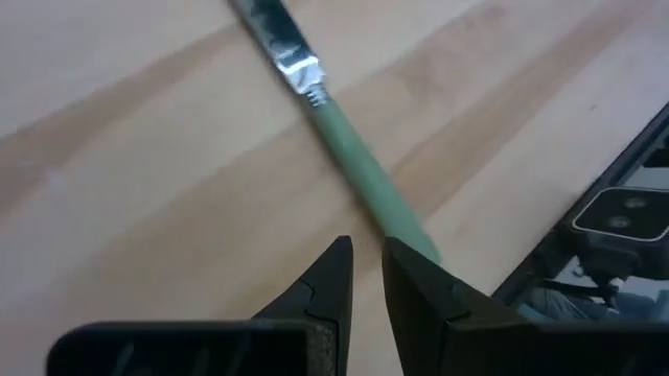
Before approaching the green-handled knife, how far must I move horizontally and vertically to be lined up in centimeters?
left by 3.9cm, up by 7.4cm
What side-to-side motion aligns the claw with the blade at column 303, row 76 in centimeters?
left by 2.5cm
If we only count the gripper's forward direction, how far is the green-handled knife from the fingertips in centimeters?
6.1cm
How much more must the gripper move forward for its fingers to be level with the blade in centimeters?
5.9cm
